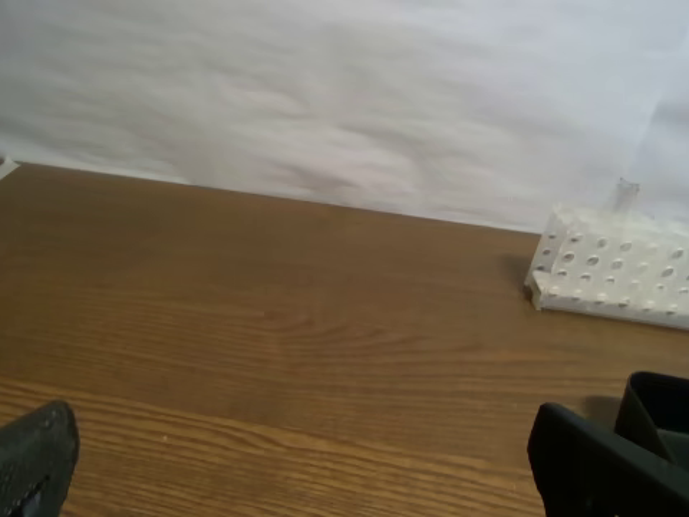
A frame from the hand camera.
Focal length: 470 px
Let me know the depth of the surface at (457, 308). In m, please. 0.462 m
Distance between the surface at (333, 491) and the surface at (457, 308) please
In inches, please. 9.4 in
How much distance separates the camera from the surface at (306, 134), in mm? 583 mm
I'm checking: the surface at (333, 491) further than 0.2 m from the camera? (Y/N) Y
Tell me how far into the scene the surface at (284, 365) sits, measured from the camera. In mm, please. 360 mm
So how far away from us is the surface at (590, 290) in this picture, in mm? 465 mm
